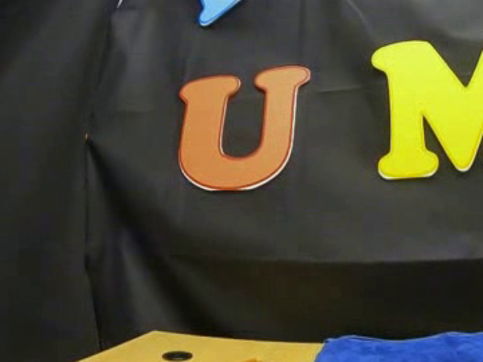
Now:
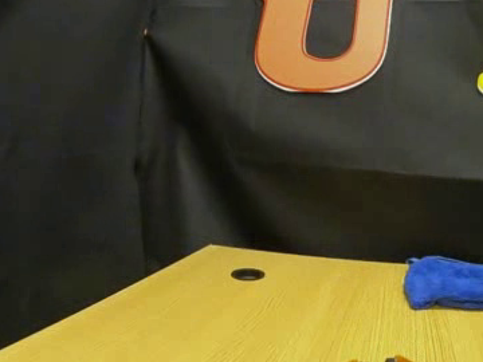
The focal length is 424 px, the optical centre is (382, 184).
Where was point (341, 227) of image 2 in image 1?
[266, 312]
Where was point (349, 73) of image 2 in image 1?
[261, 169]
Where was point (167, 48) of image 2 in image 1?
[105, 153]
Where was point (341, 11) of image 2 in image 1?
[252, 109]
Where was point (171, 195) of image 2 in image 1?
[119, 289]
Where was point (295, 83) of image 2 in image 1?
[215, 183]
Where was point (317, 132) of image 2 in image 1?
[236, 225]
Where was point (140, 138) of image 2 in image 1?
[88, 234]
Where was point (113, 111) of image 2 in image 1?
[62, 210]
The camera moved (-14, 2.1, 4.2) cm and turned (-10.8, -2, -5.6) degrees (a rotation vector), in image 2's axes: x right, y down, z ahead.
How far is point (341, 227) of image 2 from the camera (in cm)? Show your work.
Match in image 1: (266, 312)
Lens distortion: too large to triangulate
Depth ≈ 76.4 cm
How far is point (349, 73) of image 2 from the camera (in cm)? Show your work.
Match in image 1: (261, 169)
Lens distortion: too large to triangulate
Depth ≈ 75.8 cm
